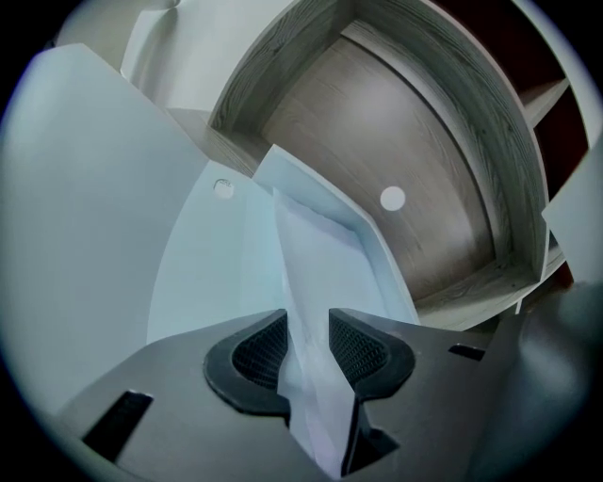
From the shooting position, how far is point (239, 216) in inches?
4.98

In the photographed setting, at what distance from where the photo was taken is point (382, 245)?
0.702 feet

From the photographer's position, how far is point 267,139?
26.9cm

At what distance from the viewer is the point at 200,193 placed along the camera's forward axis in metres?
0.107

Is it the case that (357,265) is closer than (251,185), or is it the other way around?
(251,185)

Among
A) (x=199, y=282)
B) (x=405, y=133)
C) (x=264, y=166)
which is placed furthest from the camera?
(x=405, y=133)

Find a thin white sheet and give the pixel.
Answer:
(310, 281)

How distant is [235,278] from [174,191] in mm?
88

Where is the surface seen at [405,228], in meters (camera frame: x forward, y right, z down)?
(0.266, 0.216, -0.028)

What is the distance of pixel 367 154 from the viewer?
227 mm

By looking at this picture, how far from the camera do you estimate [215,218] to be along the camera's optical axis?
4.21 inches

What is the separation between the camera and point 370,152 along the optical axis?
0.223 meters

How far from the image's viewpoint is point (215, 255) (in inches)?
3.64

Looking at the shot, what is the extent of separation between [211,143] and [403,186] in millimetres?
328

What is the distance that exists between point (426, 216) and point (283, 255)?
0.297 m

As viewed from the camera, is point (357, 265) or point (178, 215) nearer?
point (178, 215)

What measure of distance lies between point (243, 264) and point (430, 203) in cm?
33.2

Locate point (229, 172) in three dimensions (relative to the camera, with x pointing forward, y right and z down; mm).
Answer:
(147, -88, -81)
